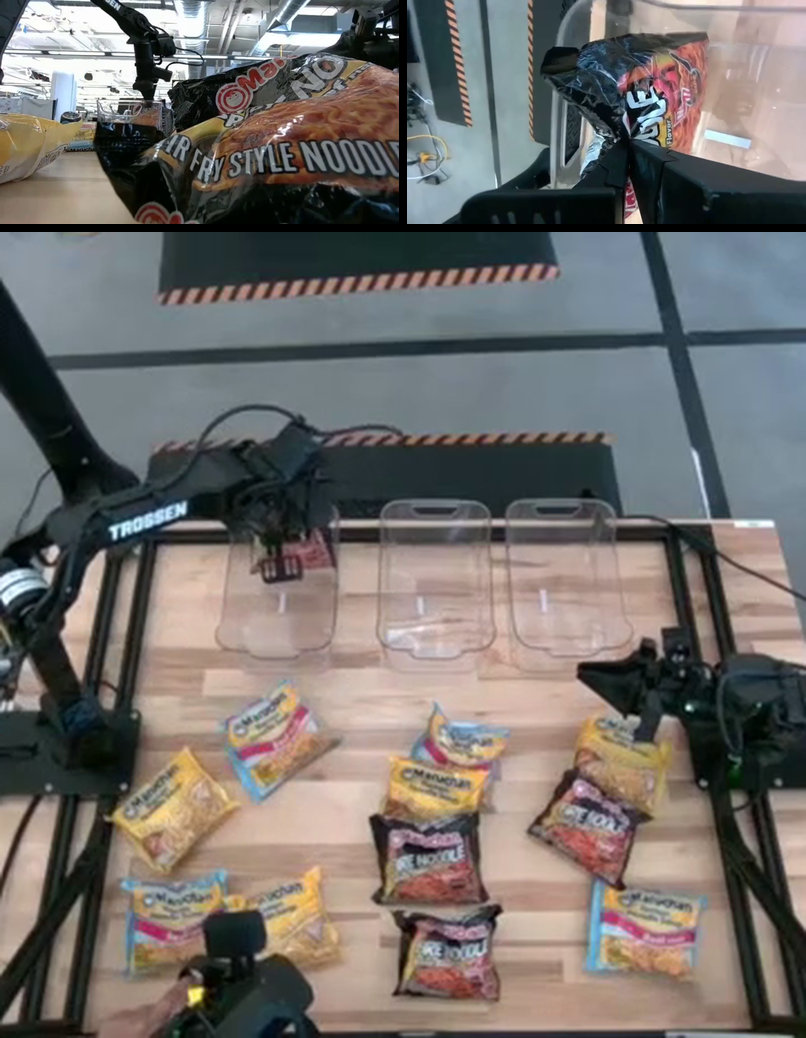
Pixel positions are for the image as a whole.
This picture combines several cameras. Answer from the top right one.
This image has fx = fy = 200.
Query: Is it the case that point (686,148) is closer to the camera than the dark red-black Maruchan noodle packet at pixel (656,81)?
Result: no
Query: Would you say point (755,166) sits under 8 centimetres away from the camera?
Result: no
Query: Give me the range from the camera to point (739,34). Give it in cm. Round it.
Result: 17 centimetres, roughly.
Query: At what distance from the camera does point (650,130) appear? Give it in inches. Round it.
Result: Roughly 4 inches from the viewpoint.
